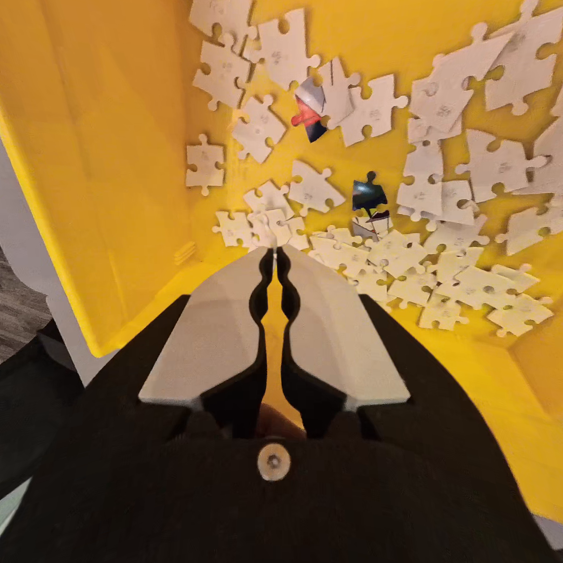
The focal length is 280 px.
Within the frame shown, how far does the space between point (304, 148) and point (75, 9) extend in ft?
0.365

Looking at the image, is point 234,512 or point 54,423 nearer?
point 234,512

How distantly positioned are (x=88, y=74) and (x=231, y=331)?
11.8 cm

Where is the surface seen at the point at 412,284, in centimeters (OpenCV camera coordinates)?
(9.0, 0.1, 19.2)

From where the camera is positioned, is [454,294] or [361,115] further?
[454,294]

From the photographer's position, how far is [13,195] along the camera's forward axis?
245 mm

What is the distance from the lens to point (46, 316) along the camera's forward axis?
168.4 cm

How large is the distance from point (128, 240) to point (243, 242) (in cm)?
7.8

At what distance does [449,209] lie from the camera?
157 millimetres

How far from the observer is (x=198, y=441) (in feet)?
0.174

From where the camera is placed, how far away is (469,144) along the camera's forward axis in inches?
5.48

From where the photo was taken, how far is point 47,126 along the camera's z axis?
0.324ft

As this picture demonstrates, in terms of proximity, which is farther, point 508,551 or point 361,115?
point 361,115

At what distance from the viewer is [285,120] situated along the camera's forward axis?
153 millimetres

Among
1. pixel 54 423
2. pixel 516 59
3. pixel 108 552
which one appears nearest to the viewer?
pixel 108 552

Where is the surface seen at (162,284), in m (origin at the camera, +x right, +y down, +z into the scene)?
(-0.087, 0.002, 0.200)

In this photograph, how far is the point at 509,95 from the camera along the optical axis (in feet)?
0.411

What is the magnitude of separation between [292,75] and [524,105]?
0.110 meters

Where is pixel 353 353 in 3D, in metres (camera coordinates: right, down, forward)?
(0.019, 0.019, 0.075)

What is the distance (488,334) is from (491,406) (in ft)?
0.170

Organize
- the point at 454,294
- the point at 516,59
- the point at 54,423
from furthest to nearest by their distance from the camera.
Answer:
the point at 54,423, the point at 454,294, the point at 516,59

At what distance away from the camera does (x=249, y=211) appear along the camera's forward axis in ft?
0.631

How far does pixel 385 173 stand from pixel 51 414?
99.7 centimetres
